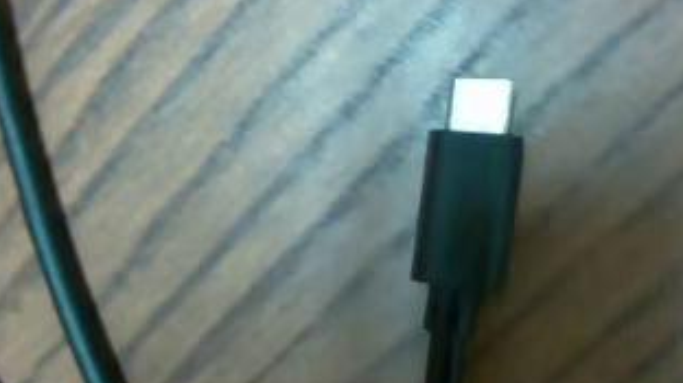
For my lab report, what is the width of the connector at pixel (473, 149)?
1.2 centimeters
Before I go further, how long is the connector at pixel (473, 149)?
2.9 centimeters
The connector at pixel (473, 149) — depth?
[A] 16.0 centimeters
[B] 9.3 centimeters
B
